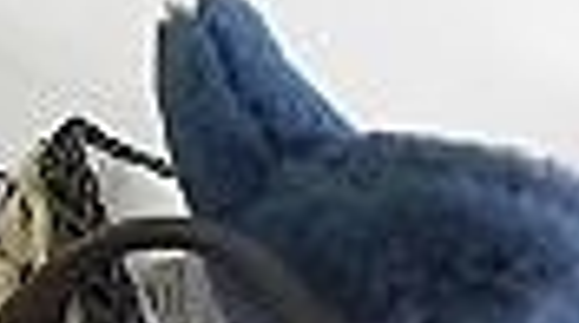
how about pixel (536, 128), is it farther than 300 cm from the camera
nope
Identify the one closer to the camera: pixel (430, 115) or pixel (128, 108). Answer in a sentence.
Pixel (128, 108) is closer.
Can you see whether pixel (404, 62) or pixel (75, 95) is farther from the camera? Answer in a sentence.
Pixel (404, 62) lies farther out.
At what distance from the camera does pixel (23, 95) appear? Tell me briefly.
51.7 cm.
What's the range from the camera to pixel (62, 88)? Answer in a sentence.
I'd estimate 53.6 cm.
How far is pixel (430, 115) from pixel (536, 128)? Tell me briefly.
Around 29.4 cm, point to point.
